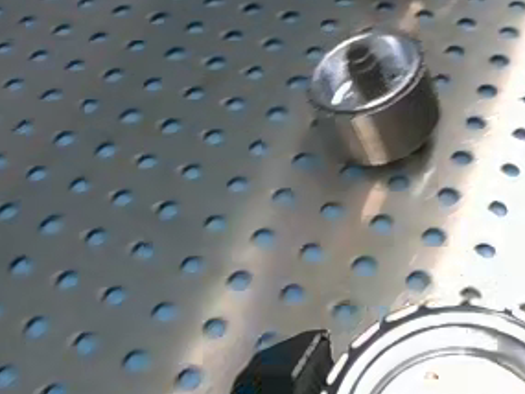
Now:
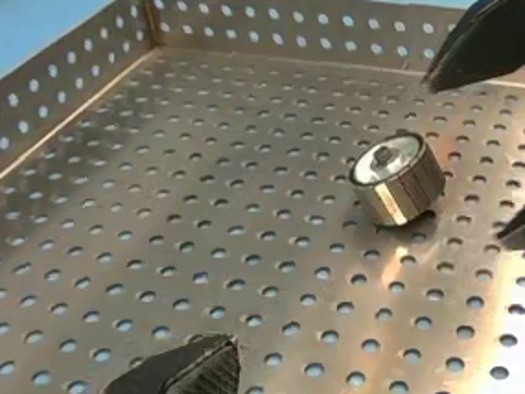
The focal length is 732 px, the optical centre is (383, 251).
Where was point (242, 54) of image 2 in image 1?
out of view
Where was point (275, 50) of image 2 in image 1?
out of view
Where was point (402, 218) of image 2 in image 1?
out of view
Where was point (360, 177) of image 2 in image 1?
out of view
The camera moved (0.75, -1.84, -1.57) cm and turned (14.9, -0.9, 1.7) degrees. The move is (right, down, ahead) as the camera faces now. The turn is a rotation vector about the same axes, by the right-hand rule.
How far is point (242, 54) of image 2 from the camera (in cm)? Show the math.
In image 1: out of view, so can't triangulate
Estimated depth ≈ 41.7 cm
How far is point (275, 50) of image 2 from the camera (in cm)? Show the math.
In image 1: out of view, so can't triangulate
Estimated depth ≈ 41.0 cm
